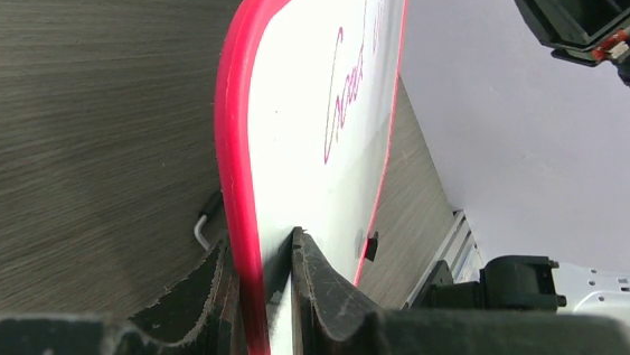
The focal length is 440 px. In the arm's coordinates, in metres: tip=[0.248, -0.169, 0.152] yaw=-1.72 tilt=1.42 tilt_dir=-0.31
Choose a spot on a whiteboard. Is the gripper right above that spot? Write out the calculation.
Whiteboard: pixel (311, 56)
Spot straight below the gripper: (72, 302)
Error right in the image ~ -0.016 m, ignoring height (the point only appears right of the landing spot because of the viewpoint)
Error up in the image ~ 0.049 m
Image right, in the arm's axes = (cos(yaw), sin(yaw)) = (cos(-1.72), sin(-1.72)) = (-0.149, -0.989)
Image up, in the arm's axes = (-sin(yaw), cos(yaw)) = (0.989, -0.149)
Move = error right * image right + error up * image up = -0.016 * (-0.149, -0.989) + 0.049 * (0.989, -0.149) = (0.051, 0.009) m
New position = tip + move = (0.248, -0.169) + (0.051, 0.009) = (0.299, -0.160) m
Distance to move = sqrt(0.051**2 + 0.009**2) = 0.052 m
Lined up (within 0.02 m)? 0.052 >= 0.02, so no
